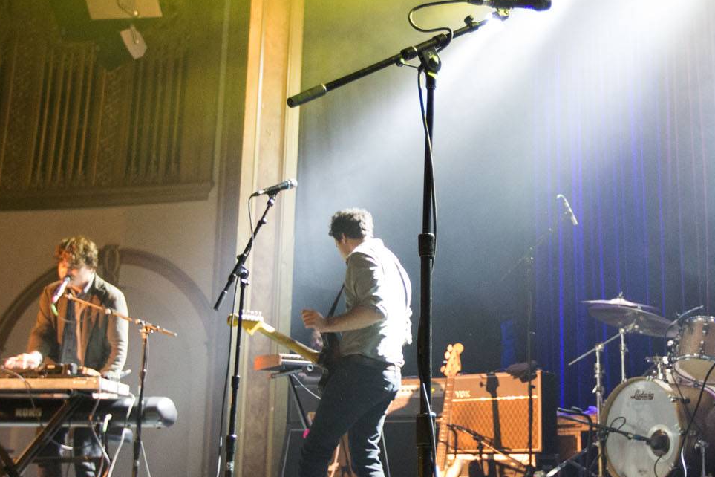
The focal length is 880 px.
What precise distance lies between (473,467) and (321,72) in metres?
4.31

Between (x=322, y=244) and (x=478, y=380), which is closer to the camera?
(x=478, y=380)

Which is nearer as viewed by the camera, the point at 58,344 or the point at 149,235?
the point at 58,344

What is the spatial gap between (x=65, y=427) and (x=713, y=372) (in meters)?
3.49

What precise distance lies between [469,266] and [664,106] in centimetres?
256

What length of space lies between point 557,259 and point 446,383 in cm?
245

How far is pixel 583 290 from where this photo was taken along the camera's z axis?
28.1 ft

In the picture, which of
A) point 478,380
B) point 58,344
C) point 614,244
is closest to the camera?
point 58,344

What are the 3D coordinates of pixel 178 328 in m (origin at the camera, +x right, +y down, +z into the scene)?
(-1.47, 0.77, 7.75)

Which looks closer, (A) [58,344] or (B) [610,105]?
(A) [58,344]

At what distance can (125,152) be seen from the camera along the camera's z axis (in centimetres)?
830

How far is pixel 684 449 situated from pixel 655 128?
456 centimetres

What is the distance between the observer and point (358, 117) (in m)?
9.09

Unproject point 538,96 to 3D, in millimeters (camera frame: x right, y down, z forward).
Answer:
(2035, -1590, 9691)

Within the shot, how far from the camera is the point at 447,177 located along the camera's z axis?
9.57m

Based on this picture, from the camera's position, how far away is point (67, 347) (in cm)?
553

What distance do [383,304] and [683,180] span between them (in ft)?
16.3

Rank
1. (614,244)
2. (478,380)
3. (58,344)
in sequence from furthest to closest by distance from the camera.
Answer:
(614,244), (478,380), (58,344)

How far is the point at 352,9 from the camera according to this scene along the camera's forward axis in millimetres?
9157

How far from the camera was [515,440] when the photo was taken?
21.6 ft

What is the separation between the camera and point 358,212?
4.20 m

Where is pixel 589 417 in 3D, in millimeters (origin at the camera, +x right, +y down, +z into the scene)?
(1342, 1041, 4908)

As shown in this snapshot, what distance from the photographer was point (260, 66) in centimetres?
793
